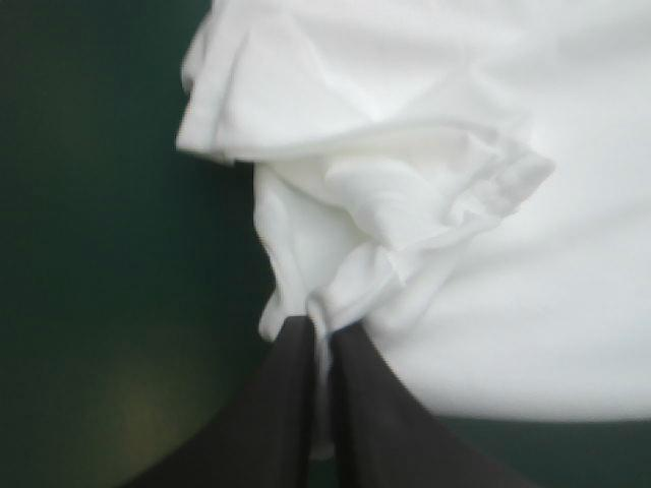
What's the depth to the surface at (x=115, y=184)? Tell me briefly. About 0.252 meters.
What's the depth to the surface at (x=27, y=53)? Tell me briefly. About 0.265 meters.
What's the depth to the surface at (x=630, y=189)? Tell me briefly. About 0.221 meters.
